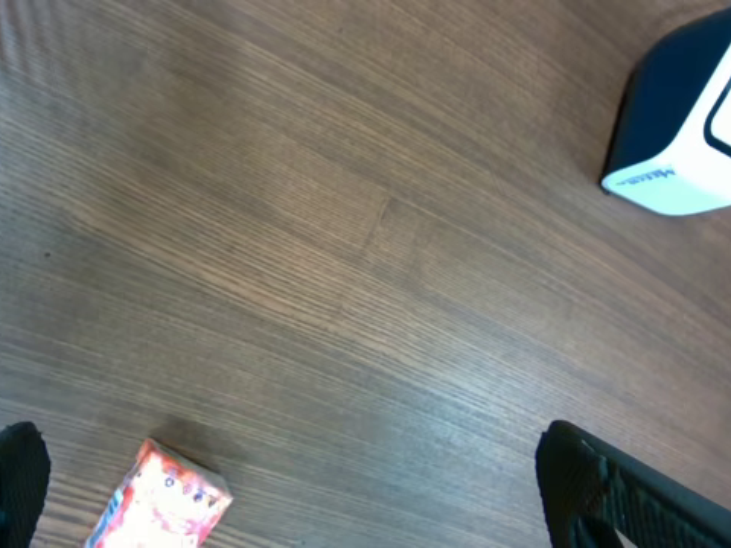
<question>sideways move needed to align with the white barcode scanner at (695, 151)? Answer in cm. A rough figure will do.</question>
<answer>25 right</answer>
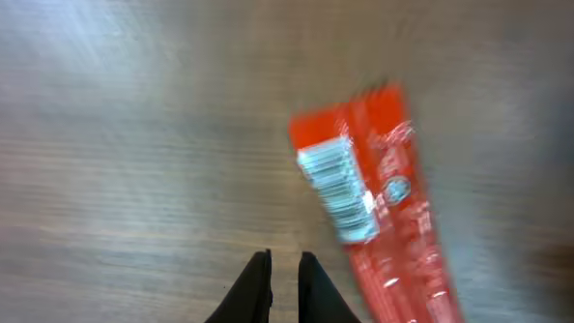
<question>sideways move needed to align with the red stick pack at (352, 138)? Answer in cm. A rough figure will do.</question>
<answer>2 right</answer>
